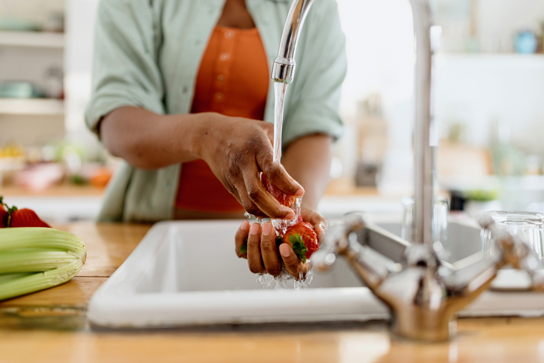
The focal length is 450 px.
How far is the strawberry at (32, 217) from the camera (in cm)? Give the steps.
Edge pixels: (8, 225), (49, 226)
Physical size ≈ 5.8 cm
Size in pixels = √((49 - 8)² + (226 - 225)²) = 41 px
Depth = focal length × physical size / size in pixels = 450 × 5.8 / 41 = 63.7 cm
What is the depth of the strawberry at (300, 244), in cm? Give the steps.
Edge pixels: (290, 226), (314, 251)
Physical size ≈ 5.0 cm
Size in pixels = √((314 - 290)² + (251 - 226)²) = 35 px
Depth = focal length × physical size / size in pixels = 450 × 5.0 / 35 = 64.3 cm
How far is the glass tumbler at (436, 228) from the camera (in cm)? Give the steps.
Edge pixels: (440, 196), (440, 259)
Physical size ≈ 12.1 cm
Size in pixels = 259 - 196 = 63 px
Depth = focal length × physical size / size in pixels = 450 × 12.1 / 63 = 86.4 cm
